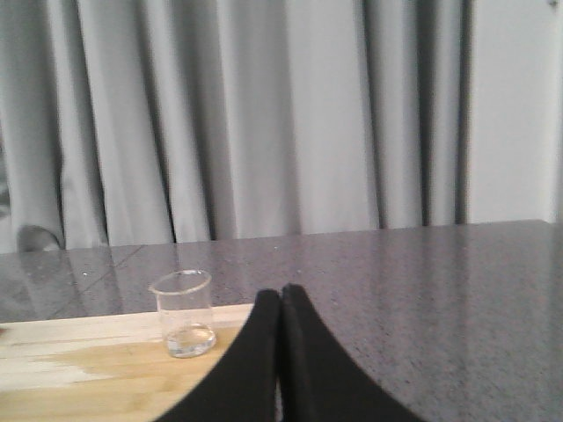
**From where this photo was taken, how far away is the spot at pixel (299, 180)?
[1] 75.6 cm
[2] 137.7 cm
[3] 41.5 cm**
1

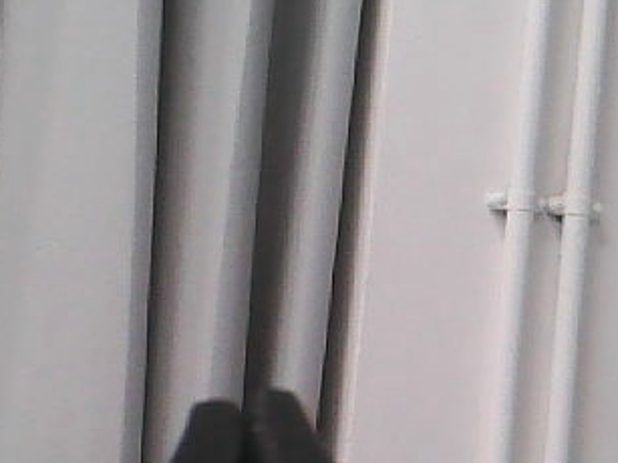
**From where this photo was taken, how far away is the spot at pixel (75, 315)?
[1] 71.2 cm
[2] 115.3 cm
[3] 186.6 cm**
1

